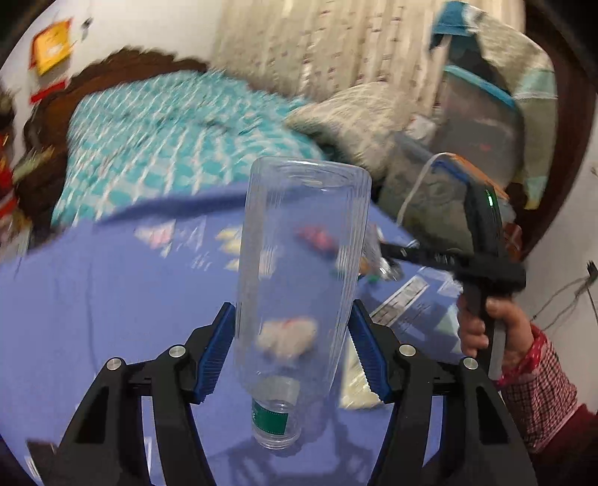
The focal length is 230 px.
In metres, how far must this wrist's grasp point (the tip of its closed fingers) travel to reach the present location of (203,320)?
0.202

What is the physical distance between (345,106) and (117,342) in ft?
3.095

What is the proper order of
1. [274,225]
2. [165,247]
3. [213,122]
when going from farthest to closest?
[213,122] → [165,247] → [274,225]

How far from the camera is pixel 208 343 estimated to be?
80mm

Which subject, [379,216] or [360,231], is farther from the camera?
[379,216]

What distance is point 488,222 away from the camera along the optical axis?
0.602 feet

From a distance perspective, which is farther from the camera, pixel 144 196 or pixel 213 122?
pixel 213 122

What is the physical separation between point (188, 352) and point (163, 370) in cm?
1.3

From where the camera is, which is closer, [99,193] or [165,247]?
[165,247]

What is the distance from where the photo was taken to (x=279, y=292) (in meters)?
0.110

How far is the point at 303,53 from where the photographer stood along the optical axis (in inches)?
44.96

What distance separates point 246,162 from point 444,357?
670mm

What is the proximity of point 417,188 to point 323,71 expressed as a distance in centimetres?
114.9

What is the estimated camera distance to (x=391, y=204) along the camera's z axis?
0.739 meters

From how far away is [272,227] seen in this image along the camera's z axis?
0.107 metres

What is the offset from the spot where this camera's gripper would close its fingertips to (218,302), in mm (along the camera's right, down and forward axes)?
(-105, 38, 177)

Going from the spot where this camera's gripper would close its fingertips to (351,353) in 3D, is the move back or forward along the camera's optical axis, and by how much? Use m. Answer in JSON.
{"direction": "forward", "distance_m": 0.149}

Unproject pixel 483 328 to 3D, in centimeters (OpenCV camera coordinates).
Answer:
(20.9, 8.5, 17.7)

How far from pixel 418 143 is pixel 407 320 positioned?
1.729 ft

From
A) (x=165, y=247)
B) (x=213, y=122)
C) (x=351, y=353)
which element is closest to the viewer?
(x=351, y=353)

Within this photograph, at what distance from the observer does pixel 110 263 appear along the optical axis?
31.0 cm

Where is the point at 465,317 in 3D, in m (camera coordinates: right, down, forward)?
(0.197, 0.076, 0.200)

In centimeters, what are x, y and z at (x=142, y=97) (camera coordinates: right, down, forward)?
(-109.2, -111.2, 110.9)

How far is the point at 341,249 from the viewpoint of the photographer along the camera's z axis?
109mm

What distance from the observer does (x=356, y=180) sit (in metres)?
0.099

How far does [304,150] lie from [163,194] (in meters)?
0.516

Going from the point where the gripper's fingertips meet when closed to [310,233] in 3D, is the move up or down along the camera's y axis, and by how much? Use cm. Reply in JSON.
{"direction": "up", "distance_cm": 4.3}
